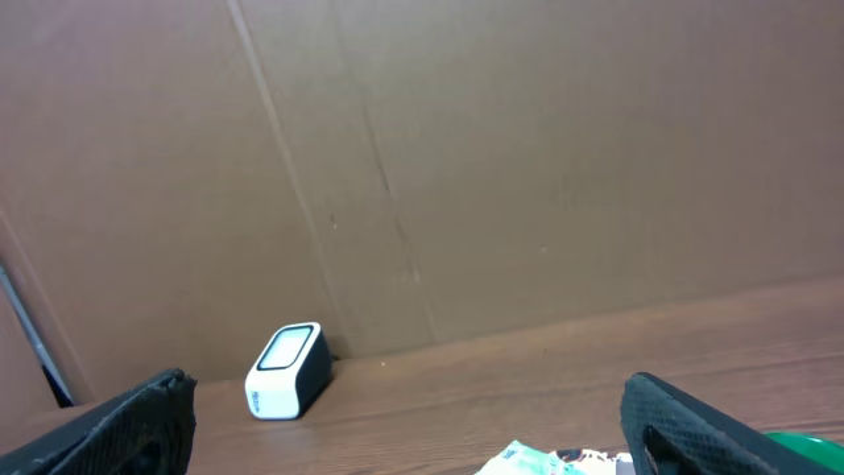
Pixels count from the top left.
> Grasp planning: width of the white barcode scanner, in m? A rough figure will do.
0.10
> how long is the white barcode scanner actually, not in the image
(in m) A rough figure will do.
0.15
